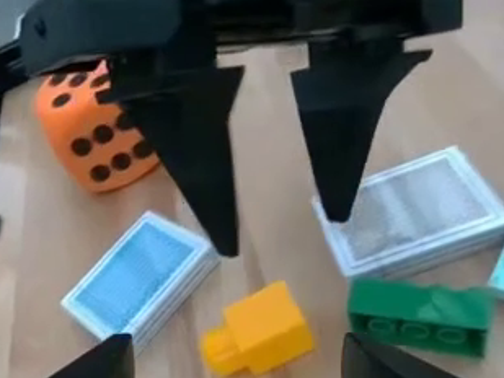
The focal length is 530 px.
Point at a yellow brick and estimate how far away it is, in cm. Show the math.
Location: (261, 339)
Edges: (206, 359), (300, 312)
Apparent size = sqrt((300 - 206)^2 + (359 - 312)^2) = 105 px
Real size: about 5.6 cm
Depth = focal length * real size / apparent size = 530 * 5.6 / 105 = 28.3 cm
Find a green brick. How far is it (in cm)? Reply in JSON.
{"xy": [433, 318], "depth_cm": 24.6}
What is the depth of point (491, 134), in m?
0.33
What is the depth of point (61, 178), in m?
0.48
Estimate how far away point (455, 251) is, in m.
0.28
